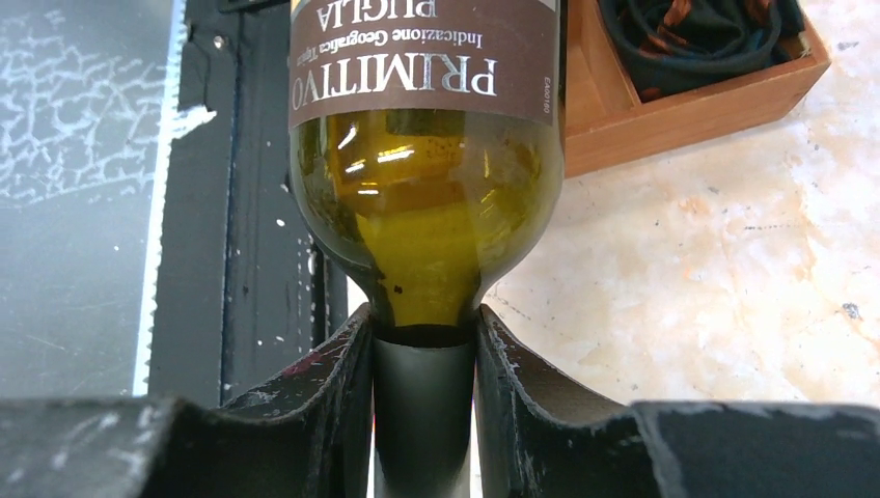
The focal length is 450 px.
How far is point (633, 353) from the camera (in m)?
0.235
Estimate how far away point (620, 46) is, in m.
0.212
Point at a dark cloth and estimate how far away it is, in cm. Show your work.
Position in the image: (691, 44)
Edges: (617, 50), (784, 50)
Apparent size = 784 - 617 = 167 px
True size ≈ 8.4 cm
Depth = focal length · true size / apparent size = 450 · 8.4 / 167 = 22.6 cm
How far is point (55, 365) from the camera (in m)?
0.305
